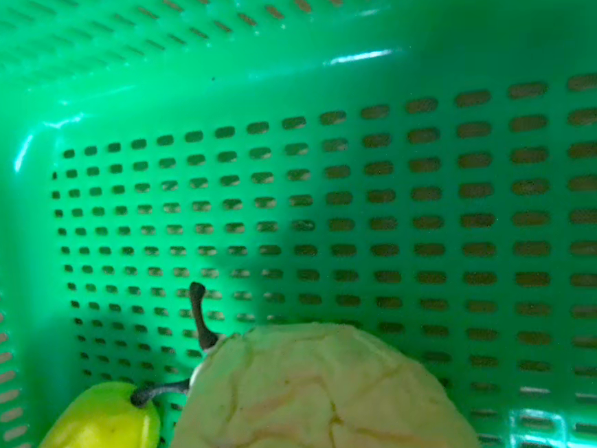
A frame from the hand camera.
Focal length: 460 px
<question>depth of the point at [347, 411]
Give it in inches.</question>
<answer>3.1 inches</answer>
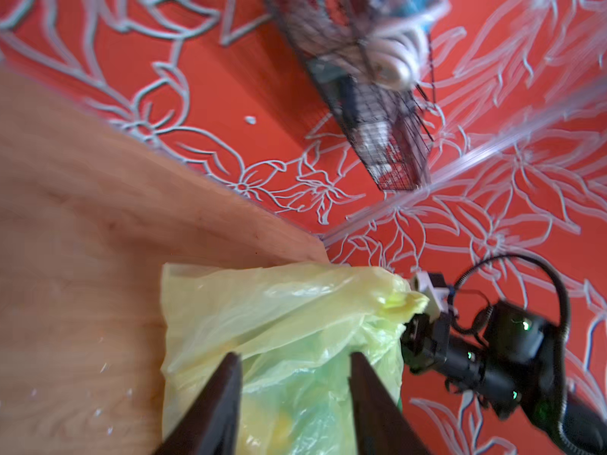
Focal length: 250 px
<question>depth of the point at [190, 233]
Give it in inches.</question>
<answer>15.4 inches</answer>
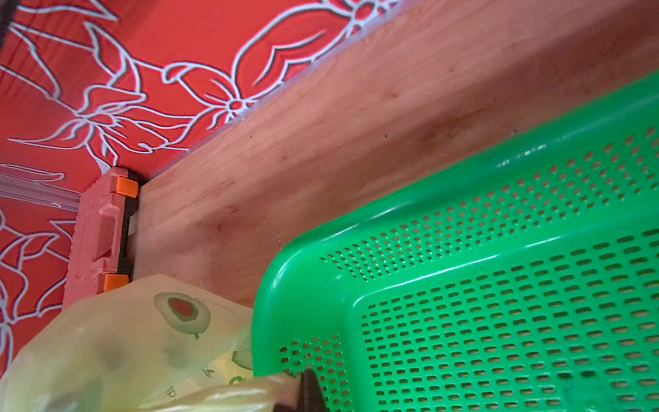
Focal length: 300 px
<question>depth of the green perforated basket at pixel [528, 304]
Give it in inches.</question>
<answer>8.6 inches</answer>
